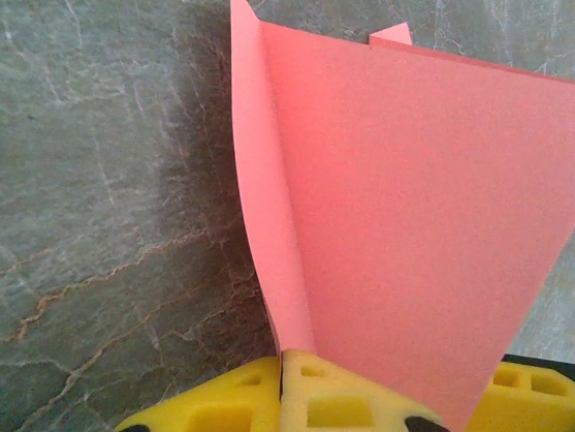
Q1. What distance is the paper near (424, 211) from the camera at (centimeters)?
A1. approximately 9.6 cm

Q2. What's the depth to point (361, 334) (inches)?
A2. approximately 4.2 in

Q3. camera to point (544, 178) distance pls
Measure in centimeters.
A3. approximately 8.8 cm

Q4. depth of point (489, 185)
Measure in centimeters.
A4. approximately 9.1 cm

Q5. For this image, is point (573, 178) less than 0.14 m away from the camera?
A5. yes

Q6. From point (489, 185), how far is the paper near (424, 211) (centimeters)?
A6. approximately 1.5 cm

